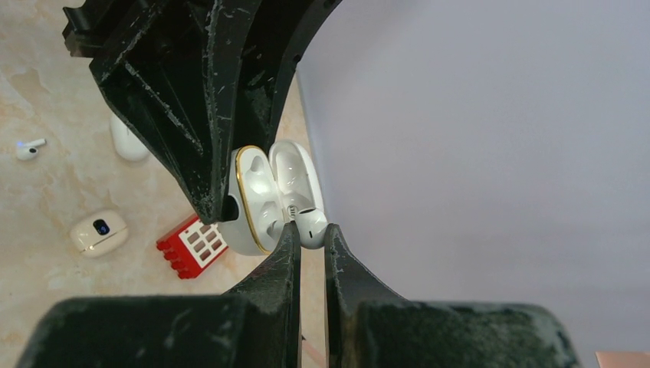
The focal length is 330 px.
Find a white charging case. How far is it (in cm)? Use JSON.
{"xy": [98, 239], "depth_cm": 36.0}
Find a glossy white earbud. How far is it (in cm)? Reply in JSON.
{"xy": [310, 218], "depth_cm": 14.1}
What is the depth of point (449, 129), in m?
0.577
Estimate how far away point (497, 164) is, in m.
0.535
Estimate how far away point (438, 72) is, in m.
0.582
